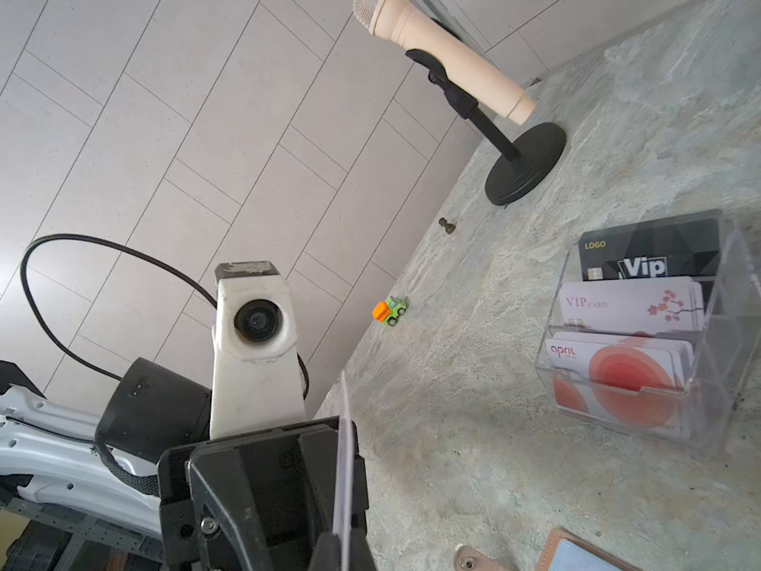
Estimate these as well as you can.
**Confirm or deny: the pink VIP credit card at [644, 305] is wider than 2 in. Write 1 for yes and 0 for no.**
0

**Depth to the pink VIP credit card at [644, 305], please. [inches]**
9.8 in

